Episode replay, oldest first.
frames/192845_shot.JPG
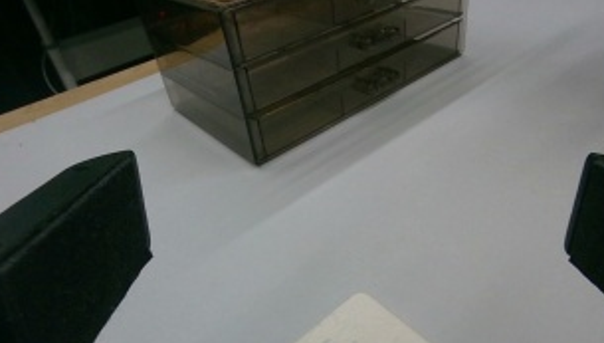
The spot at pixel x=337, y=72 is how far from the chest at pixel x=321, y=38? Somewhere around 3 cm.
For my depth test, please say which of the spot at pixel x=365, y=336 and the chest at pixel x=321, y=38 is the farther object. It's the chest at pixel x=321, y=38.
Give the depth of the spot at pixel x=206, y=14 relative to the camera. Its depth is about 25 cm.
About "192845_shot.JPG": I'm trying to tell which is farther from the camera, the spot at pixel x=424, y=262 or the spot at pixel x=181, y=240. The spot at pixel x=181, y=240 is further.
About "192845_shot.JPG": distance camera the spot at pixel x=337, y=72 It's about 31 cm away.
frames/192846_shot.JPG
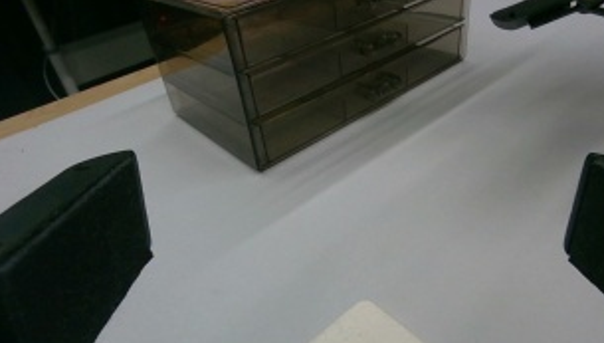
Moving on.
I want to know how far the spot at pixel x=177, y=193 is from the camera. Estimated at 29 cm.
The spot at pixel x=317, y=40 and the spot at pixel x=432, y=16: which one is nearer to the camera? The spot at pixel x=317, y=40 is closest.
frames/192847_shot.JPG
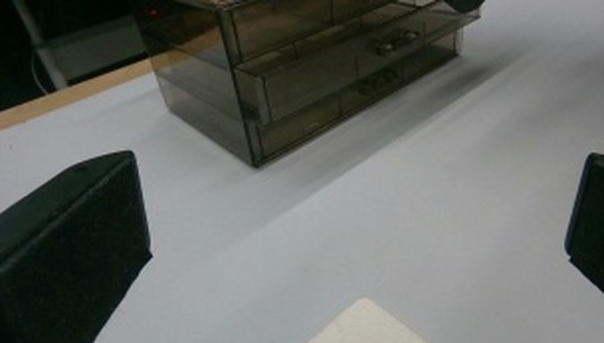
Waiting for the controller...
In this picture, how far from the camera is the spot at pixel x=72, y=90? Looks like 46 cm.
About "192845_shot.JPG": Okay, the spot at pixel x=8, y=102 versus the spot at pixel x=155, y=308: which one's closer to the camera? The spot at pixel x=155, y=308 is closest.
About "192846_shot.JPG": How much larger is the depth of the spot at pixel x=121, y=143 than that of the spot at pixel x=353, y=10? I'd say 7 cm.
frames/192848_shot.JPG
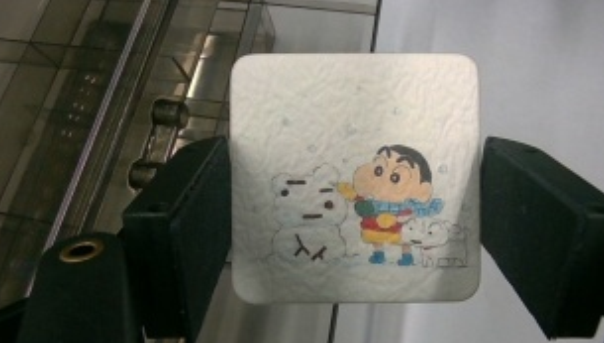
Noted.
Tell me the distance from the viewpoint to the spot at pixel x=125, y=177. Approximately 15 cm.
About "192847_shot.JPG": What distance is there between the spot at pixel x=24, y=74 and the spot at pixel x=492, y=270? About 169 cm.
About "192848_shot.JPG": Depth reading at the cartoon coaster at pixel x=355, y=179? Approximately 9 cm.
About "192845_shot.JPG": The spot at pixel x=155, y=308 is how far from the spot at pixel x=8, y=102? approx 160 cm
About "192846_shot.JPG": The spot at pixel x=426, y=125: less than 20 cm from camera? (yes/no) no
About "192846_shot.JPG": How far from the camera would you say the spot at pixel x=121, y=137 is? The depth is 37 cm.
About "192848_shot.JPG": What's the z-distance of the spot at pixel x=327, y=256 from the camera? 9 cm from the camera.
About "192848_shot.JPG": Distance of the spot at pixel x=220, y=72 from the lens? Roughly 21 cm.
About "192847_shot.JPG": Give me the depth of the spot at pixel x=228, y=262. The spot at pixel x=228, y=262 sits about 23 cm away.
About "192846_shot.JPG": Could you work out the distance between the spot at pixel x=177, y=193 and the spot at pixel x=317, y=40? About 14 cm, straight-line.
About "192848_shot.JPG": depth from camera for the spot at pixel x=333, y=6 The spot at pixel x=333, y=6 sits about 23 cm away.
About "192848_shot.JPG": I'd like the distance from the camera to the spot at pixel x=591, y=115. Maybe 23 cm.
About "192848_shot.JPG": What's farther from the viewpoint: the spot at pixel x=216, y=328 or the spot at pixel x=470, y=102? That would be the spot at pixel x=216, y=328.
